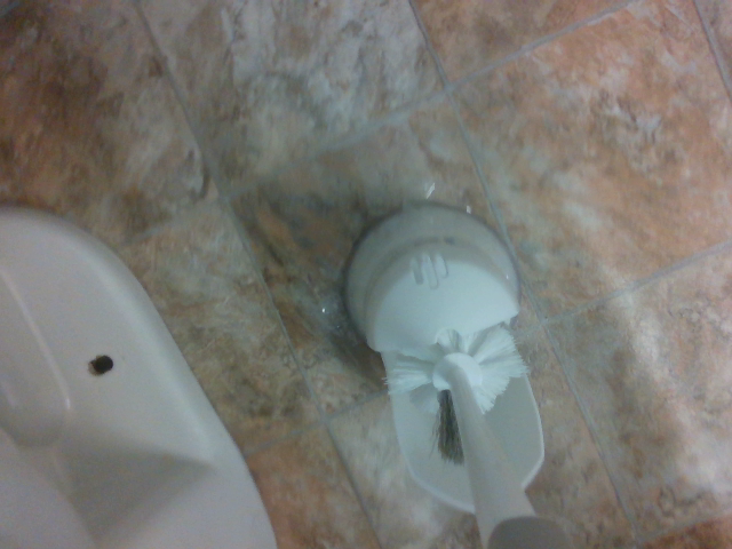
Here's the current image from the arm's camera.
If I'm looking through this camera, how far away is pixel (257, 52)?
Answer:
22 inches.
distance camera pixel (208, 477)
Answer:
22 inches.
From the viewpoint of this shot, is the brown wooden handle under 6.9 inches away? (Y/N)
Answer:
No brown wooden handle in view, so I can't say.
